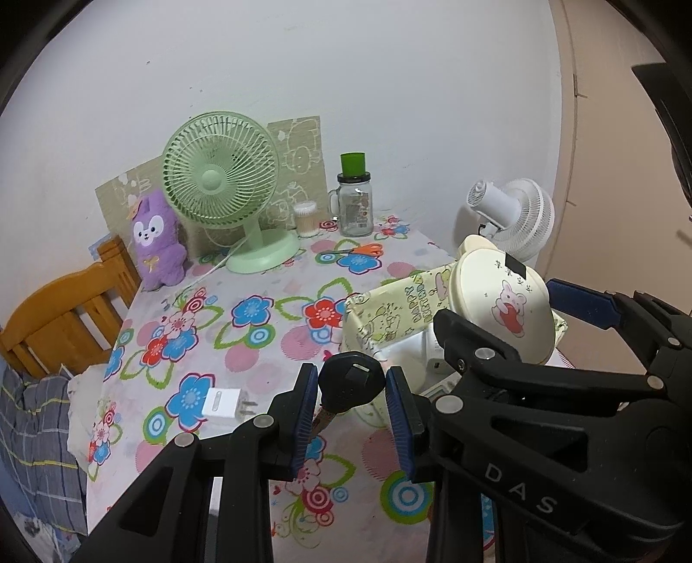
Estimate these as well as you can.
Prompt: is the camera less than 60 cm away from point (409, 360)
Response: yes

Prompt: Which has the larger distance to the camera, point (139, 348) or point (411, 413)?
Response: point (139, 348)

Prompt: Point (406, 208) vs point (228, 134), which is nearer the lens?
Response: point (228, 134)

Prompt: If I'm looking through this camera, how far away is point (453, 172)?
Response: about 72.5 cm

